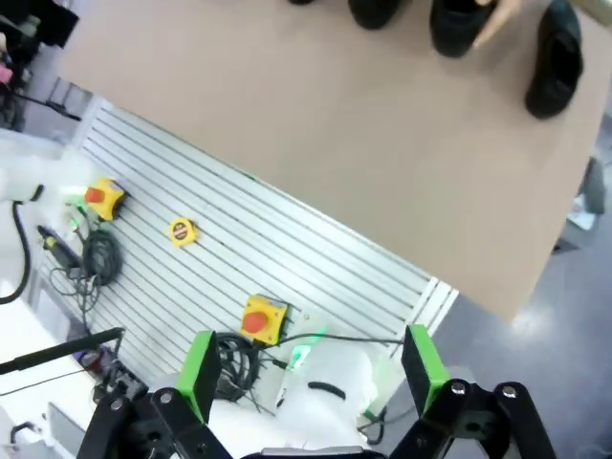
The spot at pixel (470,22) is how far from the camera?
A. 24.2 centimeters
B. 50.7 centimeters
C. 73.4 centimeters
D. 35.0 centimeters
D.

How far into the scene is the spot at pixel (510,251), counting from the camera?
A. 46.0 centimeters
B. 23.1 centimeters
A.

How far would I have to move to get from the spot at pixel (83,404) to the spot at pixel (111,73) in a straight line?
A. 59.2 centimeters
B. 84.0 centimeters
B.

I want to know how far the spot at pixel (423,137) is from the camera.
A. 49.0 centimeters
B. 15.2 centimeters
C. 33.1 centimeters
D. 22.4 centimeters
A.

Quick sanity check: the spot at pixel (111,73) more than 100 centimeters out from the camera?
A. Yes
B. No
B.

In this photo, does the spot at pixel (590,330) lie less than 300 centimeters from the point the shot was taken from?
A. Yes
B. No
A.

